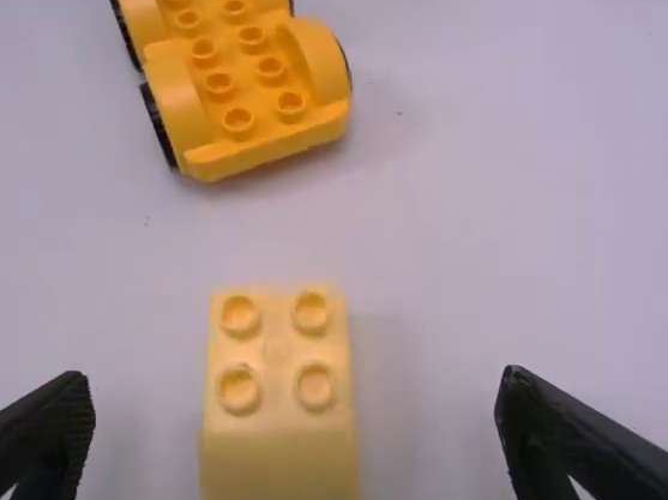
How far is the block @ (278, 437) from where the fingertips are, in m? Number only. 0.008
